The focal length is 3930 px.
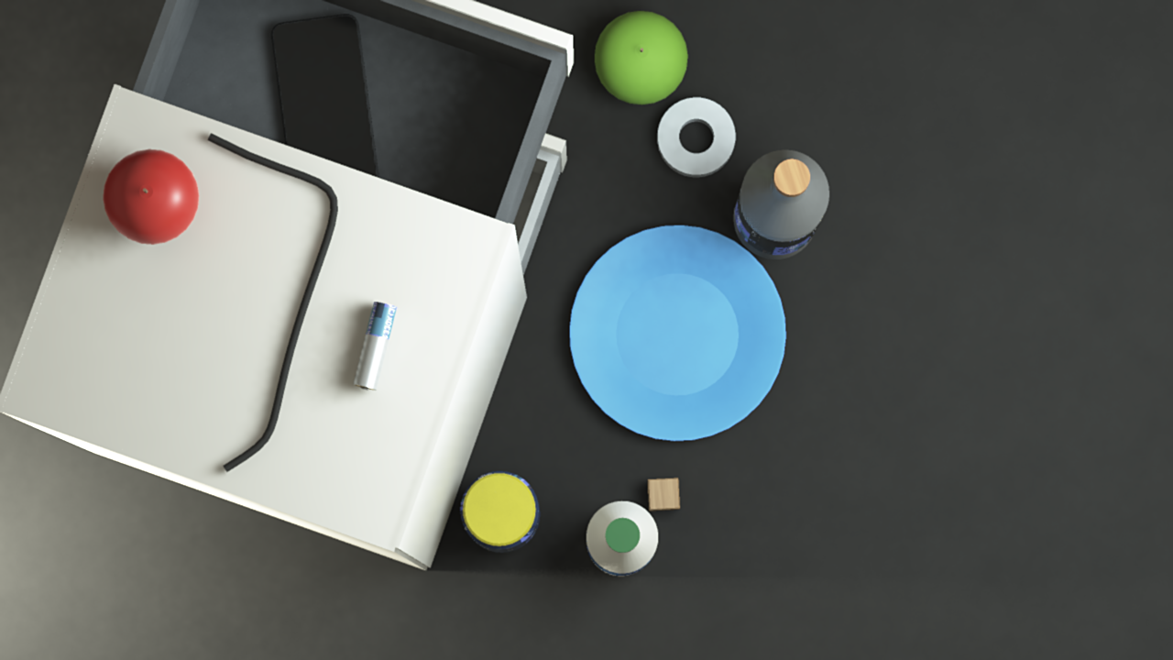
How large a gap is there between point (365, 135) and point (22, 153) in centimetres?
56.8

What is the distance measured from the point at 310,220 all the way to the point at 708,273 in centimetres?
66.4

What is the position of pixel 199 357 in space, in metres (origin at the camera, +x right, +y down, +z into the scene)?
(-0.293, 0.020, 2.977)

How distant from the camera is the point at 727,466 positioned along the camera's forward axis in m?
3.558

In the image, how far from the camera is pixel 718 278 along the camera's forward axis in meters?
3.565

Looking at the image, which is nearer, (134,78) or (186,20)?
(186,20)

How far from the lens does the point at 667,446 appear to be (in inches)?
140.14

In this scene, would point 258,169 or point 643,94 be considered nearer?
point 258,169

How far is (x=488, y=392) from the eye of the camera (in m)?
3.493

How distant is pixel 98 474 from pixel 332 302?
2.121ft

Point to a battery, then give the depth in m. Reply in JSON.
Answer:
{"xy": [375, 346], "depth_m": 2.960}

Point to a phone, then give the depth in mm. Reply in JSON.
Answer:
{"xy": [325, 90], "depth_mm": 3130}

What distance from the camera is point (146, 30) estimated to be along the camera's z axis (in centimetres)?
359.3

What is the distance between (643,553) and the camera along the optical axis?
3.417 meters

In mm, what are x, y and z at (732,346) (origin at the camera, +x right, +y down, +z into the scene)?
(132, 15, 3563)

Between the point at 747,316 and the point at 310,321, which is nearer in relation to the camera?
the point at 310,321

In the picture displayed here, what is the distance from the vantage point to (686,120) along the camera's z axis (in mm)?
3566

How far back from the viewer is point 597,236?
3576 mm

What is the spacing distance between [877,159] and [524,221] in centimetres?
32.7
